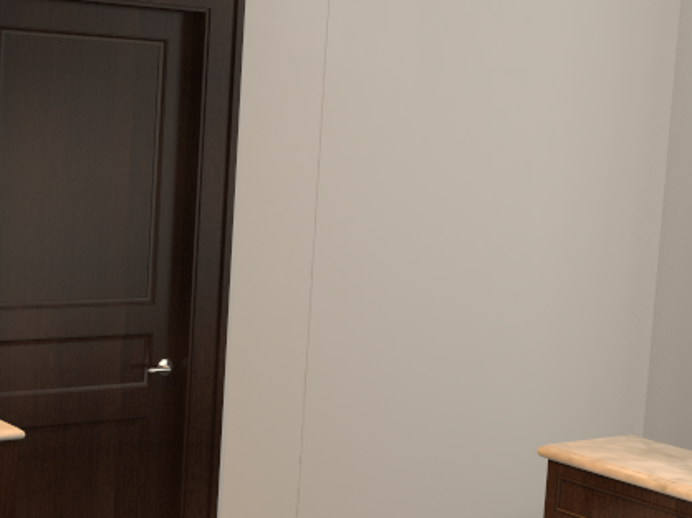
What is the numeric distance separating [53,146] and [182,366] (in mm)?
938

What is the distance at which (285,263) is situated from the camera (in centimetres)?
544

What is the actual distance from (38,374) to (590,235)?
2.65 m

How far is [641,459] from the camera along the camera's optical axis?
136 inches

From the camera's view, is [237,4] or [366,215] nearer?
[237,4]

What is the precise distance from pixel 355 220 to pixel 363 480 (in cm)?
104

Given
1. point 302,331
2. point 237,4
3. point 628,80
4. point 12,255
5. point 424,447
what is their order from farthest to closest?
point 628,80, point 424,447, point 302,331, point 237,4, point 12,255

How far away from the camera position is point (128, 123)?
5.04 meters

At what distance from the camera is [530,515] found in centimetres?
644

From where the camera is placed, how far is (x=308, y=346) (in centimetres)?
555

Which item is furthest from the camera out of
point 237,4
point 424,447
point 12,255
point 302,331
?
point 424,447

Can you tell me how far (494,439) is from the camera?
20.5 feet

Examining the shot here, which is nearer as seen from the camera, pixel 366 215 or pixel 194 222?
pixel 194 222

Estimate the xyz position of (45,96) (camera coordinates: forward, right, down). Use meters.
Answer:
(4.82, -1.00, -0.54)

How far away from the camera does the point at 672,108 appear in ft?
22.0

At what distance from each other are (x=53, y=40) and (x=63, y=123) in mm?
279

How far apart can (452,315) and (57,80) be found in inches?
78.6

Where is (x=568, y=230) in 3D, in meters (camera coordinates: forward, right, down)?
(6.39, 0.94, -0.12)

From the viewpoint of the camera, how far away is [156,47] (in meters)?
5.08

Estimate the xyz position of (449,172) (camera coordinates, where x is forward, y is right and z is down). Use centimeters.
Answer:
(591, 40, -34)

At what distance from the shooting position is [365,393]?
18.9 ft

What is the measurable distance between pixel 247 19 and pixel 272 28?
0.11m

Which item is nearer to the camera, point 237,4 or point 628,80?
point 237,4
